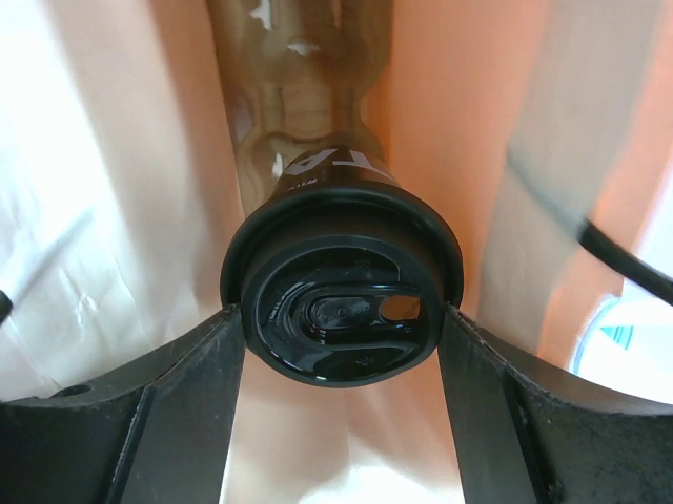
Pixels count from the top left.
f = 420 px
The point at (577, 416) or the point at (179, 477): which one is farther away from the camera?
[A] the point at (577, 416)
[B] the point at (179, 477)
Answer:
B
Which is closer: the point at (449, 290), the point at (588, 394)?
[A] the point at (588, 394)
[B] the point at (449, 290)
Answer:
A
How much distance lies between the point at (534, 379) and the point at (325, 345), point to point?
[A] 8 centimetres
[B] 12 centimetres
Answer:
A
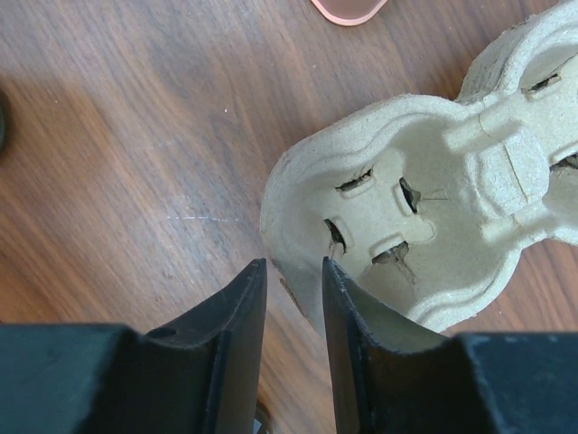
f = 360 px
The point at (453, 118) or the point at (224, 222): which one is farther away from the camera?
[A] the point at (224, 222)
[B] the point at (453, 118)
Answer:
A
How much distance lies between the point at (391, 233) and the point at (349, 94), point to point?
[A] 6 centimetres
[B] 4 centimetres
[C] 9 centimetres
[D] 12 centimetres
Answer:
C
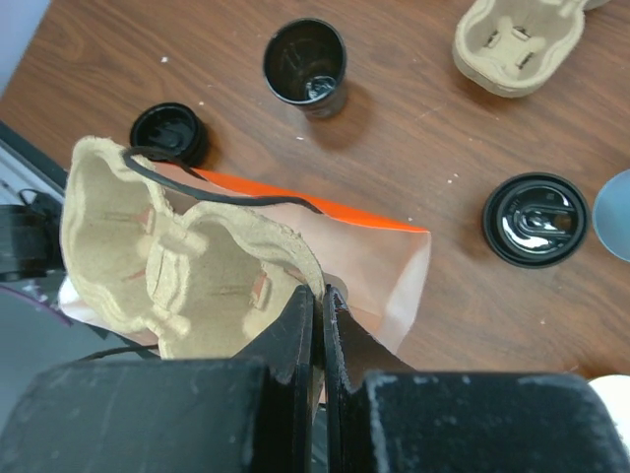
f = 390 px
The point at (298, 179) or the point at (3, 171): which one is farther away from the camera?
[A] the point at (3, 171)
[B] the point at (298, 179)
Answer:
A
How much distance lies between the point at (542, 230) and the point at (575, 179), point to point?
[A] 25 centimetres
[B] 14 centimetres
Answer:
B
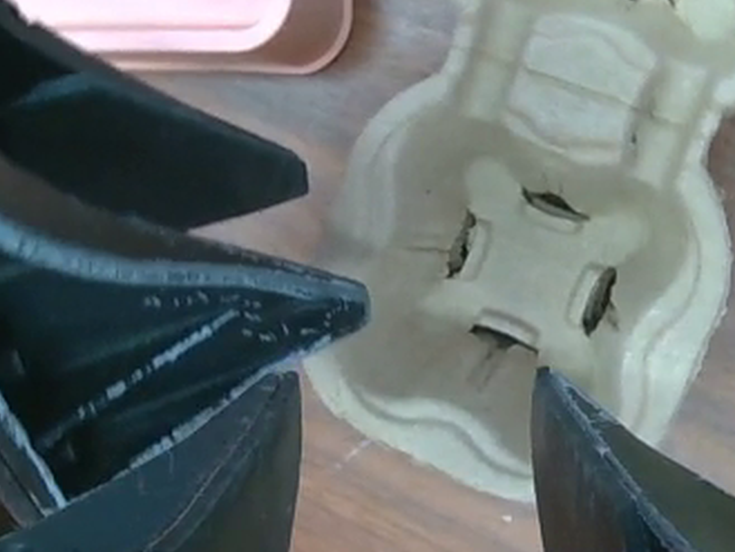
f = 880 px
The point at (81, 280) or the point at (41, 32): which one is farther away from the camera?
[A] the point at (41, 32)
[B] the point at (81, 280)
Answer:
A
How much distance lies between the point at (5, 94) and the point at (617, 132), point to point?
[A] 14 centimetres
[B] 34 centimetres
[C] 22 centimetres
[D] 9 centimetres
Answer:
A
